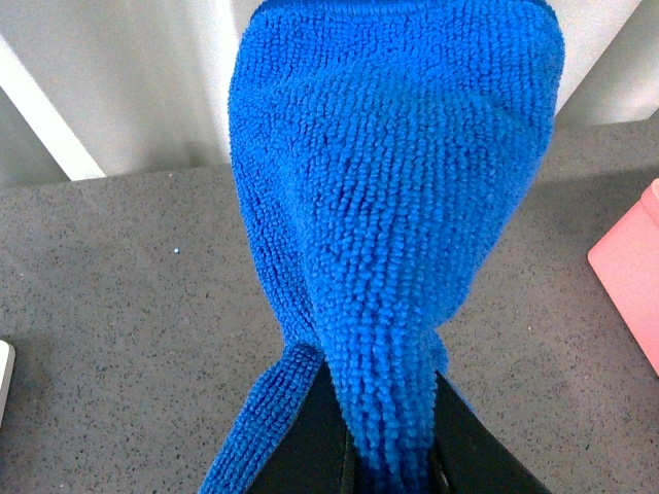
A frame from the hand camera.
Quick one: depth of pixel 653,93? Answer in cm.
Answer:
Roughly 49.1 cm from the viewpoint.
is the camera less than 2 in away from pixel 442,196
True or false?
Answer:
false
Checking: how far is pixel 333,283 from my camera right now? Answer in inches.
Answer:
Estimated at 2.8 in.
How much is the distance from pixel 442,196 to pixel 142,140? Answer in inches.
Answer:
Close to 16.0 in.
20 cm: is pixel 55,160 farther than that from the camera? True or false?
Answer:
true
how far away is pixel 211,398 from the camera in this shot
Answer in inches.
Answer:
That's 12.5 in.
